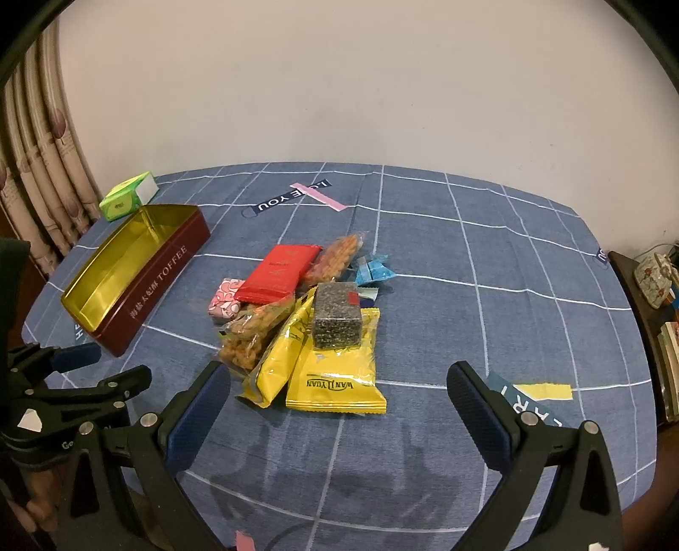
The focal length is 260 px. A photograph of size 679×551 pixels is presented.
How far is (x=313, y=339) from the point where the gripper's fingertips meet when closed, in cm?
6.4

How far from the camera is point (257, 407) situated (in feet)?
0.646

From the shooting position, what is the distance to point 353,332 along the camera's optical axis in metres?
0.190

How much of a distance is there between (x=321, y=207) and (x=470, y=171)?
1.047 ft

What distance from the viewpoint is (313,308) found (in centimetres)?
19.8

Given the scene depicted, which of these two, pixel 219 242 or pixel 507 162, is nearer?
pixel 219 242

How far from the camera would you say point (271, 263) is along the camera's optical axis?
0.922 ft

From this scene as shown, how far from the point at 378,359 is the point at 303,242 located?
0.594 feet

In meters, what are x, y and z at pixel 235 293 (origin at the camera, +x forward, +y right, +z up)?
(0.250, -0.105, -0.006)

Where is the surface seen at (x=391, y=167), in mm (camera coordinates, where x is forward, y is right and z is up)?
(472, 103, 238)

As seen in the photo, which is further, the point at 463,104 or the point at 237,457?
the point at 463,104

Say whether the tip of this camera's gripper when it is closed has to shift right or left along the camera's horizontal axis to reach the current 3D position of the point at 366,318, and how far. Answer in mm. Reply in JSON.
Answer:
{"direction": "right", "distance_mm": 22}

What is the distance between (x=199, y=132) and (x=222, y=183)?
18.0 cm

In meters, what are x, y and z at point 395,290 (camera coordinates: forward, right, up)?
(0.275, 0.059, -0.003)

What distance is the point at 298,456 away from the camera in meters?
0.170

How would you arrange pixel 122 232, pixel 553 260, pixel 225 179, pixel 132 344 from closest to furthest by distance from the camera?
pixel 132 344 < pixel 553 260 < pixel 122 232 < pixel 225 179

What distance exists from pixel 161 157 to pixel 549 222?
3.080 ft

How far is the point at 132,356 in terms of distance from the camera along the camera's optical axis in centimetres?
22.6

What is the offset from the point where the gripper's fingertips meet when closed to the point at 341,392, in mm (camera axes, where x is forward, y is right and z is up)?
(46, 0, -38)

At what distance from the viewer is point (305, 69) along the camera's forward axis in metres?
0.357

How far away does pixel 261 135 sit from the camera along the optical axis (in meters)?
0.475

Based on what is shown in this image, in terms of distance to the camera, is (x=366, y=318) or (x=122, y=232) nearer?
(x=366, y=318)

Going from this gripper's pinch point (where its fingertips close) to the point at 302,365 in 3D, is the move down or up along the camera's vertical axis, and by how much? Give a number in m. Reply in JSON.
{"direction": "down", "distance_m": 0.020}

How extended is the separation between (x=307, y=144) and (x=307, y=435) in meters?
0.509

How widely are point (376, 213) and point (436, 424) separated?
0.287m

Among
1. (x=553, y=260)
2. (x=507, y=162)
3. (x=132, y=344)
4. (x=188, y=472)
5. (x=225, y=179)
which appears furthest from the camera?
(x=225, y=179)

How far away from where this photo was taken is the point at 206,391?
0.081 metres
